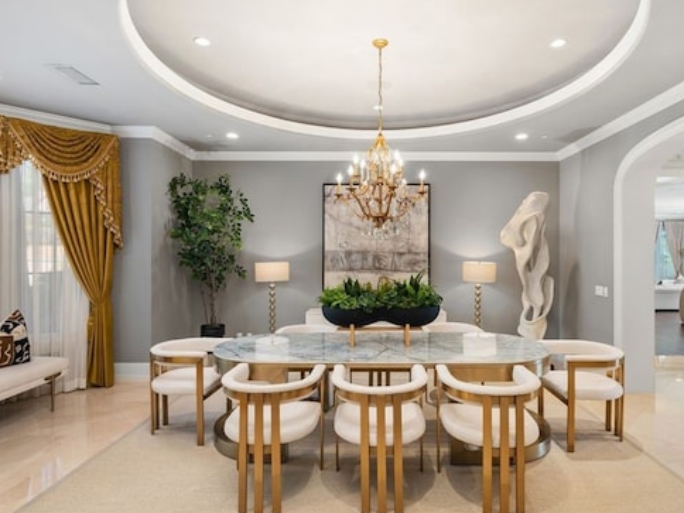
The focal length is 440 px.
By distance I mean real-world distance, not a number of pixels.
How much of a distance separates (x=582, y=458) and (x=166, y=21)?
402cm

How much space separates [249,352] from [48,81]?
2.64 m

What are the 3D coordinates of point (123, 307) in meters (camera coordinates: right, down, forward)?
(-2.33, 0.55, 4.85)

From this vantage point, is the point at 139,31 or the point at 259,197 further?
the point at 259,197

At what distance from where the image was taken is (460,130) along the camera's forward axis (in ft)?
15.8

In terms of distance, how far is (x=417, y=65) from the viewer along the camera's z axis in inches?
140

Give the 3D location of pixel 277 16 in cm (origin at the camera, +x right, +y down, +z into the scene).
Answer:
(-41, -154, 284)

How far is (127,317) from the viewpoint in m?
4.85

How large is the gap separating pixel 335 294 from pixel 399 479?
4.88 ft

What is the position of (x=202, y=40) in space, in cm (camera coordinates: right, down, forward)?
(-98, -154, 318)

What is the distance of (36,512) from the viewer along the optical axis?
2454 millimetres

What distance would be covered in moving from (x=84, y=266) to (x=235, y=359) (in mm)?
2675

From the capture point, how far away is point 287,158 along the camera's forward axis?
228 inches

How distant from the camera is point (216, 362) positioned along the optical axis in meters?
2.88

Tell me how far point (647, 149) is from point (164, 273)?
5.07 meters

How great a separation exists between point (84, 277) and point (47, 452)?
1877mm

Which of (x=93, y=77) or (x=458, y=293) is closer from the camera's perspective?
(x=93, y=77)

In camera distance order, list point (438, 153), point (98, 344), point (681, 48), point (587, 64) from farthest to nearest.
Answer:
1. point (438, 153)
2. point (98, 344)
3. point (587, 64)
4. point (681, 48)

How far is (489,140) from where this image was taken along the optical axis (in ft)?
16.6

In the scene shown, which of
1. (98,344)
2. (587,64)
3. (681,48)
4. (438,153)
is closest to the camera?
(681,48)

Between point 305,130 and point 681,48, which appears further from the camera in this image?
point 305,130

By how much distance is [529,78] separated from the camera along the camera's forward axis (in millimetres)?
3713

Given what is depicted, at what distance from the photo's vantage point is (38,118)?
4.33 meters
